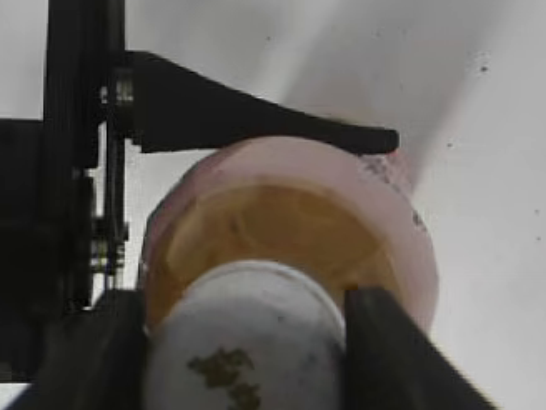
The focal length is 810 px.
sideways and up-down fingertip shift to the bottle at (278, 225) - 0.5 centimetres right; 1.5 centimetres up.
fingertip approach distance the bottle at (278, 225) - 1.1 centimetres.
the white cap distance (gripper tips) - 2.3 centimetres.
